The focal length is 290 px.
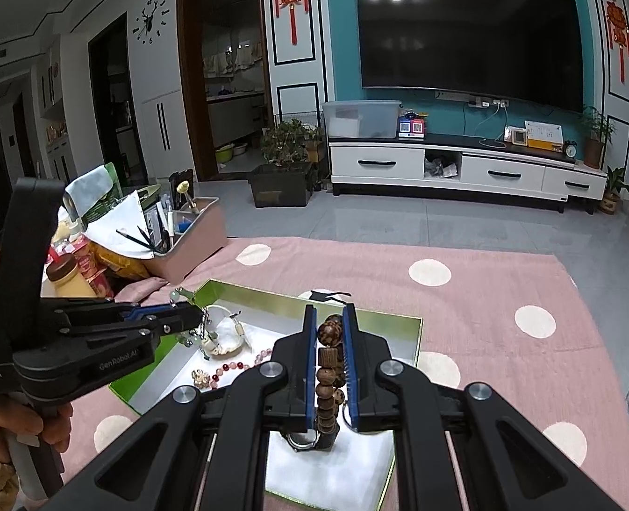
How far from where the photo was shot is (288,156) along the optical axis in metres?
1.917

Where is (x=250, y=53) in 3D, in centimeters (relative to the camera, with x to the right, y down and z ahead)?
(-94.3, -277.5, 321.2)

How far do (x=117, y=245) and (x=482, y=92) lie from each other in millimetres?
2052

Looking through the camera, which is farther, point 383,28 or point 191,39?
point 191,39

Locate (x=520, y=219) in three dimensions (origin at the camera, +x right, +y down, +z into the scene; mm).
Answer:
(1261, -204, 1425)

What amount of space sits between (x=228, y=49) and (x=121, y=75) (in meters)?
1.654

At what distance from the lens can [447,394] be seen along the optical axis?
70 millimetres

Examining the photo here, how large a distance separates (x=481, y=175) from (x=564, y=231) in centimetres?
66.7

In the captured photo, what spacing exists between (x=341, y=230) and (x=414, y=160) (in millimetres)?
645

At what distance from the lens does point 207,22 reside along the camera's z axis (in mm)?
2907

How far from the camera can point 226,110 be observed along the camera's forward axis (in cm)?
287.6

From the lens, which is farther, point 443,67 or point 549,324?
point 443,67

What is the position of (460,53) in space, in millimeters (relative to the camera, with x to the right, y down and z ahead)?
(929, -1297, 1338)

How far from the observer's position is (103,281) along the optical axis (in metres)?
0.444

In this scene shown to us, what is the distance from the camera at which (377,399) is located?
0.069 meters

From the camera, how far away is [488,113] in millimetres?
1527

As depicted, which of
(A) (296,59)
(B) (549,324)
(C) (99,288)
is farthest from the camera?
(A) (296,59)

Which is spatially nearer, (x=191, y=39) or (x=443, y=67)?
(x=443, y=67)

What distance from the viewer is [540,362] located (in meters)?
0.260

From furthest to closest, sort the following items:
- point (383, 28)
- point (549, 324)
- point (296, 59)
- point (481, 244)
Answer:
point (296, 59) → point (383, 28) → point (481, 244) → point (549, 324)

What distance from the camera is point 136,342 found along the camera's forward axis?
0.417ft

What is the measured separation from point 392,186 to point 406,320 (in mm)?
1618

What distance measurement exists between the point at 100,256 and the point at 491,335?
63.1cm
